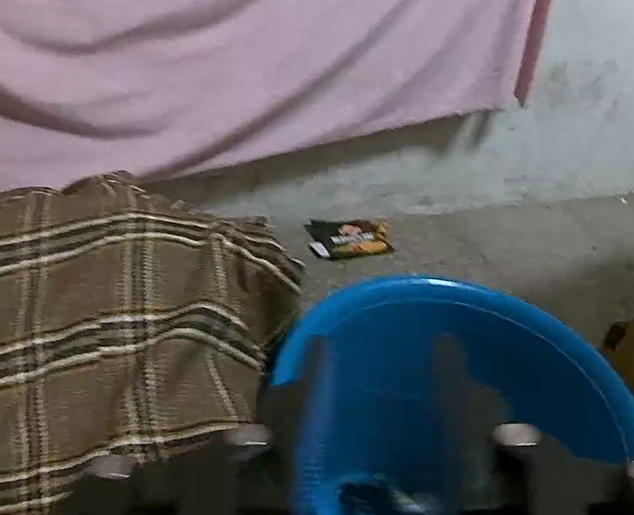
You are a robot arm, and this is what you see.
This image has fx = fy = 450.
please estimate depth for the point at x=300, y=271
The distance between the camera and the point at x=300, y=271 comes out to 0.281 m.

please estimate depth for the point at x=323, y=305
The distance between the camera and the point at x=323, y=305 comes out to 0.318 m.

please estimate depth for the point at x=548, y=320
The distance between the camera and the point at x=548, y=320 comes out to 0.348 m.

